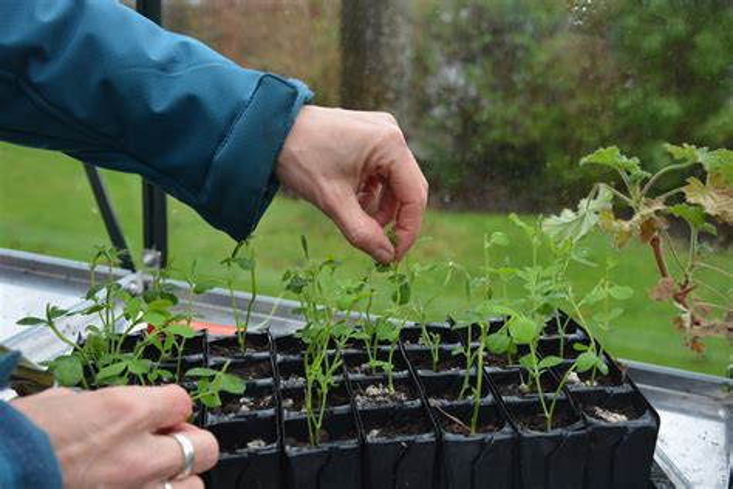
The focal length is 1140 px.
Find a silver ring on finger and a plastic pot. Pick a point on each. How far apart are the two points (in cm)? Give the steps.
Silver ring on finger: pixel (186, 454), depth ≈ 65.8 cm
Plastic pot: pixel (520, 384), depth ≈ 84.2 cm
Gap across the image ≈ 21.8 cm
Depth gap = 84.2 − 65.8 = 18.4 cm
Total distance = √(gap across the image² + depth gap²) = √(21.8² + 18.4²) = 28.5 cm
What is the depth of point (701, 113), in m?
1.03
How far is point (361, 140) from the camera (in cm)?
74.5
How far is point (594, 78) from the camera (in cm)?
108.2
